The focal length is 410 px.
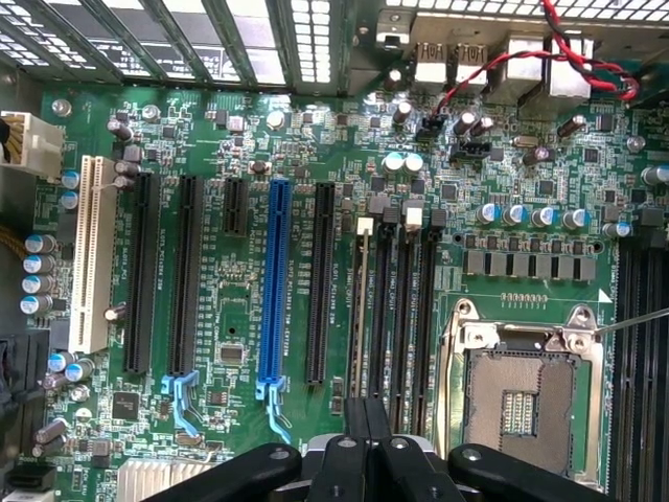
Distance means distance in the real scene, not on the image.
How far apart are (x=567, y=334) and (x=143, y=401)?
19.9 centimetres

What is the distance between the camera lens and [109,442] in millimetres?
189

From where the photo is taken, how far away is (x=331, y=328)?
0.631ft

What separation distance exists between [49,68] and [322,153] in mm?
127

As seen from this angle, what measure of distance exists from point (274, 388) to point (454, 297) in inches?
3.60

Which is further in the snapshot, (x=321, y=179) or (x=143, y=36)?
(x=321, y=179)

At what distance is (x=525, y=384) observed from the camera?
191mm

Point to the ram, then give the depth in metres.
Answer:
(361, 314), 0.187 metres

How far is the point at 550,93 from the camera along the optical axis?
0.166 meters

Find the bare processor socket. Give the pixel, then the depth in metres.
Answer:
(527, 393), 0.191 metres

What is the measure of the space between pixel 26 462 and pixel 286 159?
0.185 meters

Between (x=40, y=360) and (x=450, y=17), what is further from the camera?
(x=40, y=360)

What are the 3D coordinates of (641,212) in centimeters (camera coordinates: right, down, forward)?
(14.3, -2.0, 18.9)

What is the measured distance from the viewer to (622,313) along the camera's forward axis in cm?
19.1

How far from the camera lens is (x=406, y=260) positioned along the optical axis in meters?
0.191

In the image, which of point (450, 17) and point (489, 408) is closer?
point (450, 17)

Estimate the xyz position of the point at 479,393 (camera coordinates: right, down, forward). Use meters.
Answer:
(0.068, 0.064, 0.190)

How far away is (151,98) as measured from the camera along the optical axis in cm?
19.3

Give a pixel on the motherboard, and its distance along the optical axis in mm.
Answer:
[315,137], 194 mm

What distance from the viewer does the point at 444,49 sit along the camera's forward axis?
0.179m
